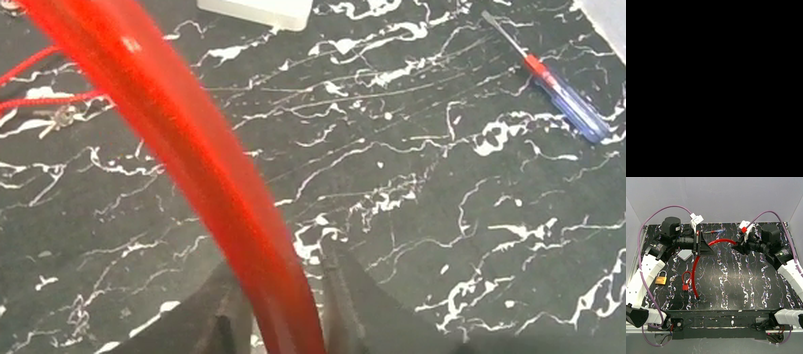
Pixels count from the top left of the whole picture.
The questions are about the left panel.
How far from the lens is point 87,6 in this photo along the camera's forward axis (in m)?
0.080

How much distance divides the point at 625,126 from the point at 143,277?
0.463m

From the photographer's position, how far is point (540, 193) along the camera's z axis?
52.5 centimetres

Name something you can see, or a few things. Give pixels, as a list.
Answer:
- cable (130, 53)

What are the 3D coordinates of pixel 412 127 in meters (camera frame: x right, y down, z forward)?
(0.088, -0.043, 0.529)

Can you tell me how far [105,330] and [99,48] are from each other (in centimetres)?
38.5

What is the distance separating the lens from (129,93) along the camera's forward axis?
8.7cm

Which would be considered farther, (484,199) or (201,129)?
(484,199)

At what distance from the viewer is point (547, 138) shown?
1.796 ft

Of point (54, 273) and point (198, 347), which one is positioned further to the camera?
point (54, 273)

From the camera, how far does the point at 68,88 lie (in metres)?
0.490

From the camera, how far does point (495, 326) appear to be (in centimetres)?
47.2

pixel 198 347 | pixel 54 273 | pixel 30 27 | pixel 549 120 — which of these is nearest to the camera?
pixel 198 347

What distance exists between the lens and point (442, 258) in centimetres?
48.6

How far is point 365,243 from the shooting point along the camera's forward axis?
481 mm

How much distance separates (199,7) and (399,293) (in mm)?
311

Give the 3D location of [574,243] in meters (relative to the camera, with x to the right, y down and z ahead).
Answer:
(0.225, 0.057, 0.511)

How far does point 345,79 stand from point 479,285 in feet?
0.703
